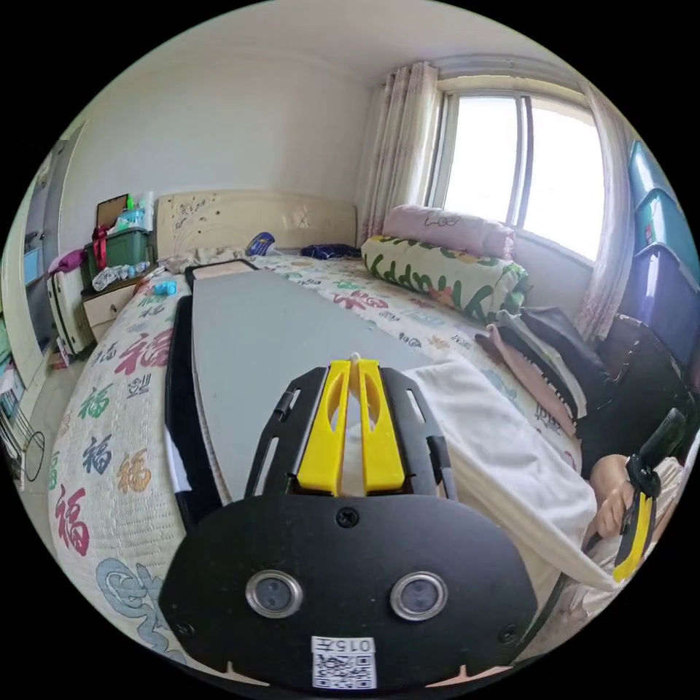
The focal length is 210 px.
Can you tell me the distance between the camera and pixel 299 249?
2.15 m

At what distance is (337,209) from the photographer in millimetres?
2207

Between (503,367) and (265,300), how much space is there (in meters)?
0.92

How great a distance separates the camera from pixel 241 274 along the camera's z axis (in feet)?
3.70

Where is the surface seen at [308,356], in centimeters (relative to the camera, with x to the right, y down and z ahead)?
(-10.1, -0.2, 47.2)

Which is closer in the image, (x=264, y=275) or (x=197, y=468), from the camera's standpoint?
(x=197, y=468)

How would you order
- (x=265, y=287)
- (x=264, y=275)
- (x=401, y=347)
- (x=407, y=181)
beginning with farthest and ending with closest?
(x=407, y=181) > (x=264, y=275) > (x=265, y=287) > (x=401, y=347)

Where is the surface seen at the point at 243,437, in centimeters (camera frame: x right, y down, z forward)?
(-16.4, 12.1, 27.1)

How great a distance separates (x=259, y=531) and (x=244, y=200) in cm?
248.8

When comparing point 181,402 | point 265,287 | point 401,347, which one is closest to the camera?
point 181,402

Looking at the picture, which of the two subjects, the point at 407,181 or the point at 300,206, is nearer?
the point at 407,181

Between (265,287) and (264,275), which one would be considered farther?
(264,275)

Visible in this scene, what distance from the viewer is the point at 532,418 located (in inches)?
15.56

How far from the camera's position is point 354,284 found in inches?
46.21

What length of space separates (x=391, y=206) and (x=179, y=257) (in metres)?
2.06

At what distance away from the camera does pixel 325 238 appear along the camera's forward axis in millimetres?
2279

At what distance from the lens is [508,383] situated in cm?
51.1

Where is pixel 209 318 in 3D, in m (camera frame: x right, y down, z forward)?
(-0.477, -0.129, 0.583)

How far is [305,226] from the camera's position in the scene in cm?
207.6

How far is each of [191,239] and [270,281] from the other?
1357 millimetres

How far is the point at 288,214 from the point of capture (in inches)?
74.96

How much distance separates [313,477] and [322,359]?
1.346 ft

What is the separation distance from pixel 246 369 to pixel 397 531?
431 mm
